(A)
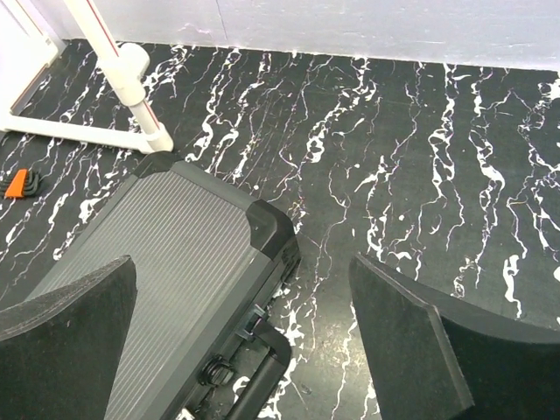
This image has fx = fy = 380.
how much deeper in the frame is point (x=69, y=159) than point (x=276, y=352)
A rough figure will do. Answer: Approx. 204 mm.
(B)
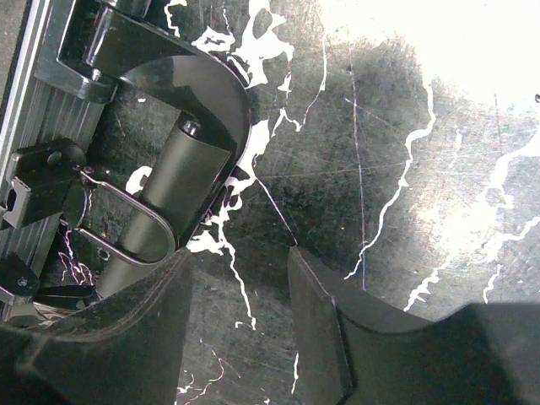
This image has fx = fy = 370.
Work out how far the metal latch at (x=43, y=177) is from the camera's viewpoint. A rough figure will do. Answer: Approx. 119 mm.
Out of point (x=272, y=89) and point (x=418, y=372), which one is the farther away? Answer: Point (x=272, y=89).
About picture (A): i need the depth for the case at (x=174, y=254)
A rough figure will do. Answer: Approx. 382 mm.
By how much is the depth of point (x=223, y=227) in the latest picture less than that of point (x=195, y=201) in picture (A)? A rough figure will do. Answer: 247 mm.
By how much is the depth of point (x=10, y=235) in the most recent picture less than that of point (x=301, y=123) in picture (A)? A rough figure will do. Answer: 421 mm.
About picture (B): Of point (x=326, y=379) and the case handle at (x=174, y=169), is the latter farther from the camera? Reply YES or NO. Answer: YES.
